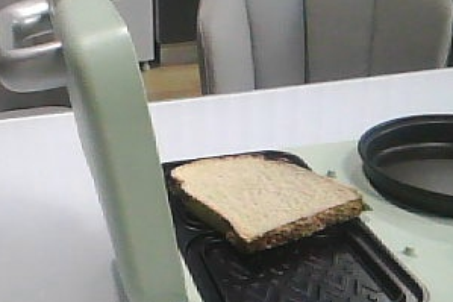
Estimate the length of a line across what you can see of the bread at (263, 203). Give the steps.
Physical size ≈ 12.7 cm
Opposite edges: (185, 203), (361, 203)
Apparent size = 361 - 185 = 176 px
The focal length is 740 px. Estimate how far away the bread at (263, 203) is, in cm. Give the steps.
Distance = focal length * physical size / apparent size = 740 * 12.7 / 176 = 53.4 cm
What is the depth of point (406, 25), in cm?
137.3
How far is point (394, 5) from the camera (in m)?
1.380
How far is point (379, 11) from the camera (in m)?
1.400
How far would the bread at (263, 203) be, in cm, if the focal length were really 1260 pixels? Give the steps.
Distance = focal length * physical size / apparent size = 1260 * 12.7 / 176 = 90.9 cm
